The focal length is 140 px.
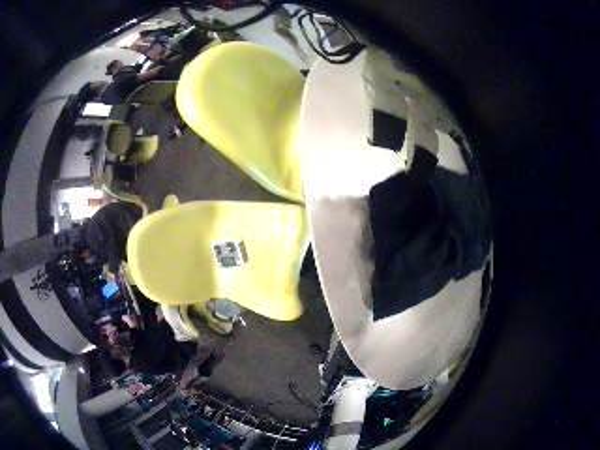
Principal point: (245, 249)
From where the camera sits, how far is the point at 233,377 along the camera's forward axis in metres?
1.701

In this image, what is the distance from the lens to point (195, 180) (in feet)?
4.455

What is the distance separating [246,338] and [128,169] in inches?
139.49

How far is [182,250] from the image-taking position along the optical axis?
58.7cm

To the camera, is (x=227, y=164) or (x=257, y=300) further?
(x=227, y=164)

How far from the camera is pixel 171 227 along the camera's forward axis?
1.649 ft

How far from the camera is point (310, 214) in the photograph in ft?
0.595

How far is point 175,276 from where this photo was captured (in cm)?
57.0

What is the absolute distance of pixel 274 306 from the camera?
0.587m

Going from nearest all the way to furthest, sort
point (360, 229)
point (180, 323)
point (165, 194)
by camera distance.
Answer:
point (360, 229)
point (180, 323)
point (165, 194)

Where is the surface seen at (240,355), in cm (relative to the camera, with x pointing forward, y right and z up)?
(148.7, -3.8, -131.8)

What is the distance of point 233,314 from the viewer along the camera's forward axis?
1.136m

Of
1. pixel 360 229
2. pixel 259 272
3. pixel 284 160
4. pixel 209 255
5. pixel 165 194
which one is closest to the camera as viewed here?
pixel 360 229

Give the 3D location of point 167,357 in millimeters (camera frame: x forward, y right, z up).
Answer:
(822, -585, -830)

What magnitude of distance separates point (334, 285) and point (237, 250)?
46.7 cm

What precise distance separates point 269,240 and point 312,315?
2.754 ft

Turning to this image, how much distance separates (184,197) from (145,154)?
124.8 centimetres

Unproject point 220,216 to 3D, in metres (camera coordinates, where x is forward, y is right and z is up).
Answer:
(0.635, -0.110, 0.153)

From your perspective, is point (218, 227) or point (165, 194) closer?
point (218, 227)

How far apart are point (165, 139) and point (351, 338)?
2.562 meters

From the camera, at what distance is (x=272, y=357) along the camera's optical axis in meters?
1.259

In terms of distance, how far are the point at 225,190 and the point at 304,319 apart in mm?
1306

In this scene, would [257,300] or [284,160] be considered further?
[257,300]
